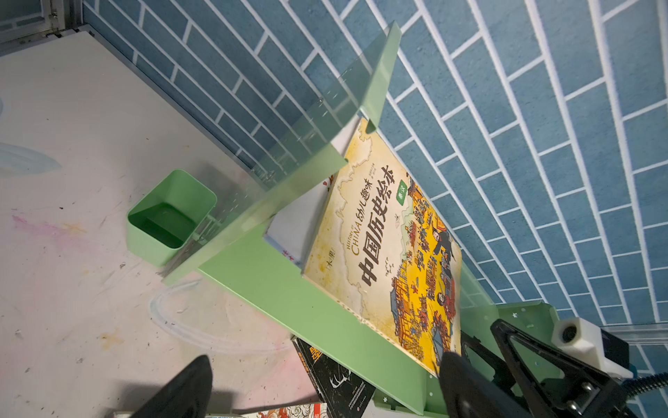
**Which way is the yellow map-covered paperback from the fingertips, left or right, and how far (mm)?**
57 millimeters right, more or less.

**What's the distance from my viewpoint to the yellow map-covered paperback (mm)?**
Close to 218 millimeters.

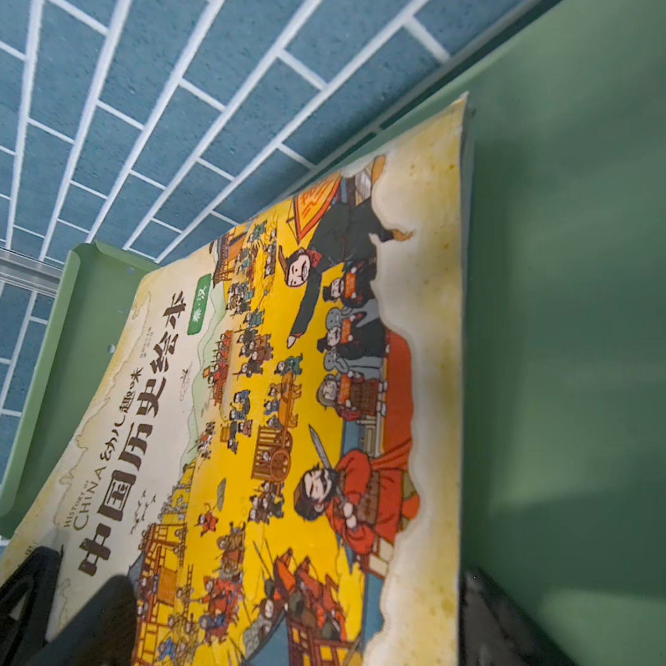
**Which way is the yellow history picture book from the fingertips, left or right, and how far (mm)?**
10 millimeters left, more or less.

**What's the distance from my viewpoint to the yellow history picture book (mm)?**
Close to 154 millimeters.

